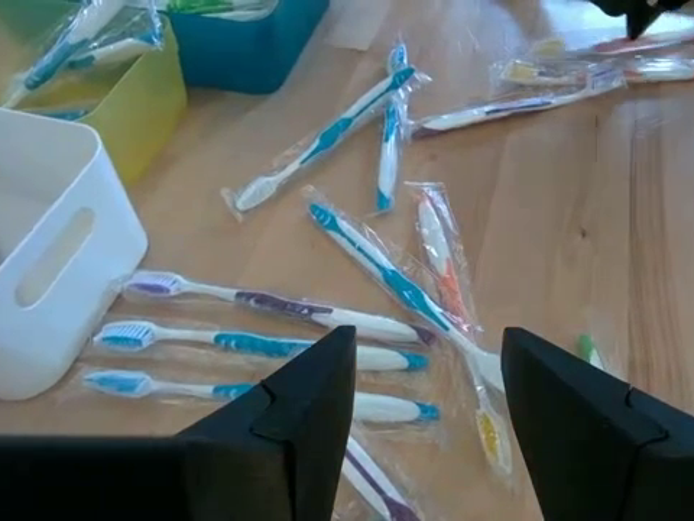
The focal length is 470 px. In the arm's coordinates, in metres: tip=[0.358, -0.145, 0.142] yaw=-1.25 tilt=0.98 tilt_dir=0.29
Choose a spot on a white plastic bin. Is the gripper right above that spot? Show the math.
White plastic bin: at (25, 167)
Spot straight below the gripper: (393, 478)
Gap right in the picture ~ -0.232 m
Gap up in the picture ~ 0.174 m
Picture right, in the arm's axes = (cos(yaw), sin(yaw)) = (cos(-1.25), sin(-1.25)) = (0.315, -0.949)
Picture up, in the arm's axes = (-sin(yaw), cos(yaw)) = (0.949, 0.315)
Move = gap right * picture right + gap up * picture up = -0.232 * (0.315, -0.949) + 0.174 * (0.949, 0.315) = (0.092, 0.275) m
Target = tip + move = (0.358, -0.145) + (0.092, 0.275) = (0.450, 0.130) m
Distance to move = sqrt(0.092**2 + 0.275**2) = 0.290 m
Lined up (within 0.02 m)? 0.290 >= 0.02, so no
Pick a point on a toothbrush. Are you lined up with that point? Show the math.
Toothbrush: at (156, 284)
Spot straight below the gripper: (393, 478)
Gap right in the picture ~ -0.140 m
Gap up in the picture ~ 0.105 m
Picture right, in the arm's axes = (cos(yaw), sin(yaw)) = (cos(-1.25), sin(-1.25)) = (0.315, -0.949)
Picture up, in the arm's axes = (-sin(yaw), cos(yaw)) = (0.949, 0.315)
Move = gap right * picture right + gap up * picture up = -0.140 * (0.315, -0.949) + 0.105 * (0.949, 0.315) = (0.056, 0.166) m
Target = tip + move = (0.358, -0.145) + (0.056, 0.166) = (0.414, 0.021) m
Distance to move = sqrt(0.056**2 + 0.166**2) = 0.175 m
Lined up (within 0.02 m)? 0.175 >= 0.02, so no
